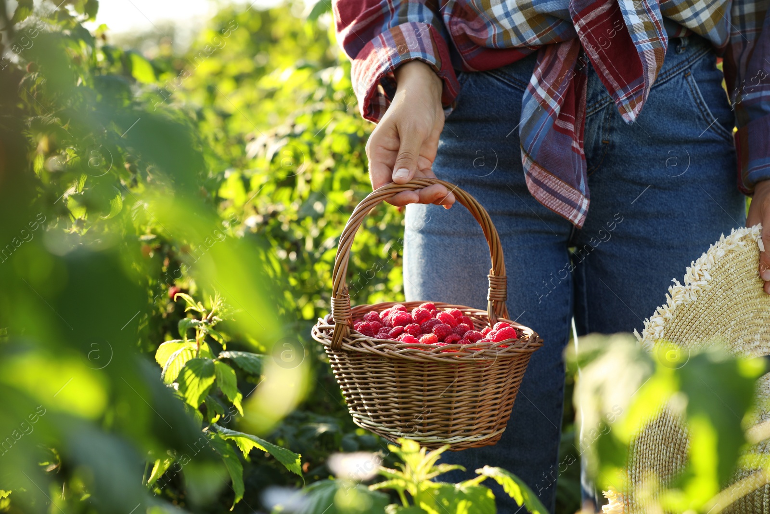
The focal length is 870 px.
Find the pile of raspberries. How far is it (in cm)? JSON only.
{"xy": [430, 327], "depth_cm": 82.9}
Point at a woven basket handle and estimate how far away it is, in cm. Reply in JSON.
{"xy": [379, 198], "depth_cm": 78.8}
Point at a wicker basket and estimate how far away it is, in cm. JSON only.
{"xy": [426, 371], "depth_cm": 77.0}
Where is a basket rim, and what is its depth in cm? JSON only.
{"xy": [429, 349], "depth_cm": 76.3}
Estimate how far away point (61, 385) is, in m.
0.373
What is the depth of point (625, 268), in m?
0.882
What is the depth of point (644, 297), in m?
0.876
